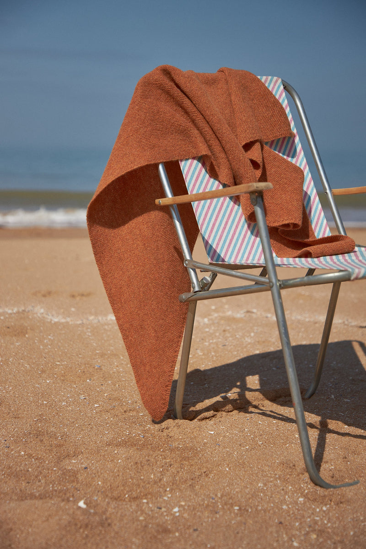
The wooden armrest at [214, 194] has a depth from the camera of 117 cm.
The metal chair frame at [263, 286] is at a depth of 114 cm.
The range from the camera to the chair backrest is 146 cm.
